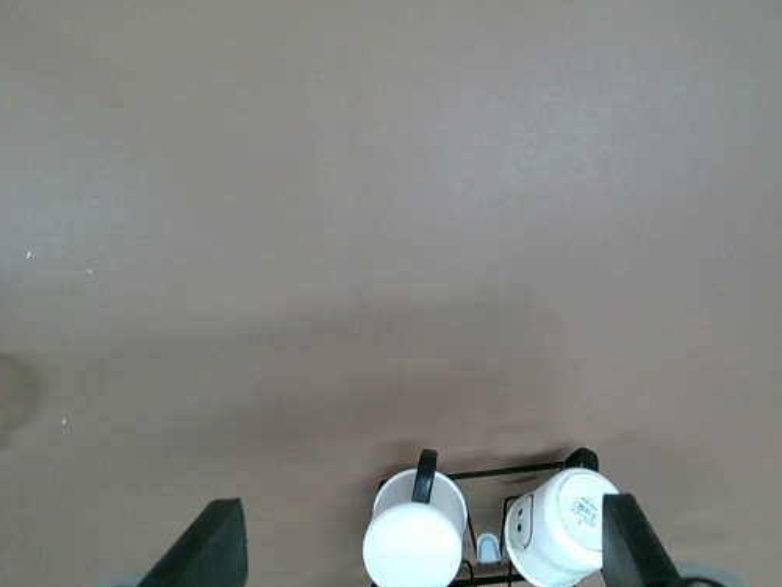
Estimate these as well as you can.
what's the forward distance to the cup at (x=421, y=511) from the fingertips along the tool axis
Answer: 33.9 cm.
Which way to the cup at (x=421, y=511) from the tool tip, left or right?
Answer: Left.
Self-check: in my camera frame, up or down to aim at the cup at (x=421, y=511)?
Answer: Down.
